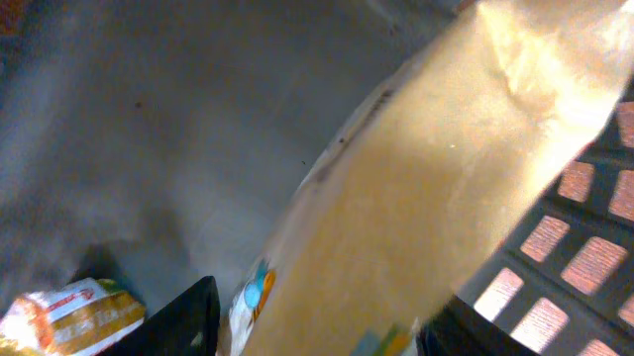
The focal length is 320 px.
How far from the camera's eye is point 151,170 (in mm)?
156

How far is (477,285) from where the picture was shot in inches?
6.39

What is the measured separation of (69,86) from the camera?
0.474 feet

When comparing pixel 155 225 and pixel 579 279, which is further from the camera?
pixel 155 225

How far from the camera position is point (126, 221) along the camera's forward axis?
0.532 ft

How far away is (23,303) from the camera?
0.458ft

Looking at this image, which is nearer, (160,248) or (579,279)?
(579,279)

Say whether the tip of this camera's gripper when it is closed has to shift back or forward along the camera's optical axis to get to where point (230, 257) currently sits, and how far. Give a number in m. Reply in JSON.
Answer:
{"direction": "forward", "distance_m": 0.073}

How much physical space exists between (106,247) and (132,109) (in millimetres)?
74

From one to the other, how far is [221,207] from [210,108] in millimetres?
49

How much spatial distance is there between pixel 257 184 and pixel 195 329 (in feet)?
0.290

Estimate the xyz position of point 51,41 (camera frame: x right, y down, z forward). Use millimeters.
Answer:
(-115, -59, 137)

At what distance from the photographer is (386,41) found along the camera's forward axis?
0.477 feet

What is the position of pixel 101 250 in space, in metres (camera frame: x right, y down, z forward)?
(-0.112, 0.037, 0.165)

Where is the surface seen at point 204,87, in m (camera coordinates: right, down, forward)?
(-0.053, -0.042, 0.148)

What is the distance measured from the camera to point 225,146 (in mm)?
155

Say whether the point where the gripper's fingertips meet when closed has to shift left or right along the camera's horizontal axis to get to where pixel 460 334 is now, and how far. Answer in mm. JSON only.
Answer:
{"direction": "right", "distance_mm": 30}

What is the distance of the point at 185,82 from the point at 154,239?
0.267 ft

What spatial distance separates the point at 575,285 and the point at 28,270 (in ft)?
0.842

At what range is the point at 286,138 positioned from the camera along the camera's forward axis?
0.154 m

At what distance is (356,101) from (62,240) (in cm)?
16.4

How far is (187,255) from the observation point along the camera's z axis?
0.167 m

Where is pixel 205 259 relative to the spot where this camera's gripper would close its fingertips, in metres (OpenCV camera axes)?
(-0.058, 0.009, 0.073)

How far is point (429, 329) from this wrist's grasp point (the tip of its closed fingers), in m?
0.033
